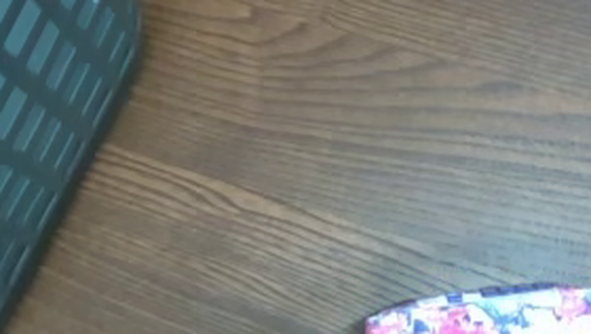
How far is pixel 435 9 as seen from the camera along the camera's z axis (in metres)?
0.475

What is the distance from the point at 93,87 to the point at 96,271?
0.417 feet

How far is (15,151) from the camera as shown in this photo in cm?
34.9

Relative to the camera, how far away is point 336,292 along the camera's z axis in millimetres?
431

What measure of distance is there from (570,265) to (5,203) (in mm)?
331

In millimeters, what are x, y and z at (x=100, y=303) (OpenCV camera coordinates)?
(-131, 91, 447)

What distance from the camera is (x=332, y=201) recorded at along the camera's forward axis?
44.7cm

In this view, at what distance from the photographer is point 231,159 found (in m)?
0.463

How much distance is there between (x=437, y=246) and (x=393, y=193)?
0.044 meters

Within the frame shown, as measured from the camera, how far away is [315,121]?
0.463 metres

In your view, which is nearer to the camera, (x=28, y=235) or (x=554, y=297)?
(x=554, y=297)

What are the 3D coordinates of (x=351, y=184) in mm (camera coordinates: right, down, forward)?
(36, 13, 449)

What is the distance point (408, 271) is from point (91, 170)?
226 millimetres

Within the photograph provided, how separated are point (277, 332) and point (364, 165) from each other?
121mm

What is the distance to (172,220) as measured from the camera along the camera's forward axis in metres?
0.456

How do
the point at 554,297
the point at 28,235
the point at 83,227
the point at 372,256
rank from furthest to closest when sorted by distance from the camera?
the point at 83,227, the point at 372,256, the point at 28,235, the point at 554,297

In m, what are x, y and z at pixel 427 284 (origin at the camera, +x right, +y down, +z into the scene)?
(0.082, 0.074, 0.426)

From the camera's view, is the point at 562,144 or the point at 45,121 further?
the point at 562,144

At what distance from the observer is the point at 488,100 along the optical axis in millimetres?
454

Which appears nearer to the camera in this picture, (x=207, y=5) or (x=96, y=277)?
(x=96, y=277)

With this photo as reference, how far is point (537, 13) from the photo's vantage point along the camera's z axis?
466 millimetres

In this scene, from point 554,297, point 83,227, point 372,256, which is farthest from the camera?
point 83,227
